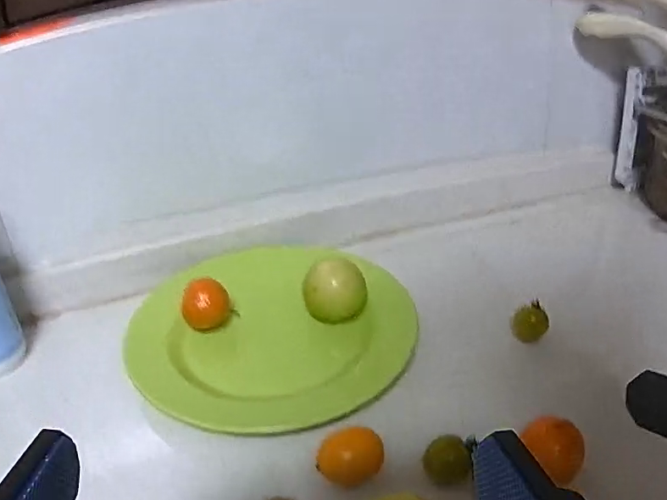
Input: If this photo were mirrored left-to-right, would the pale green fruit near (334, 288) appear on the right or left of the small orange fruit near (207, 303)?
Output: left
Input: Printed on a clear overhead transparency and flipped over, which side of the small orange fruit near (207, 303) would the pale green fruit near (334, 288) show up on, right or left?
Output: left
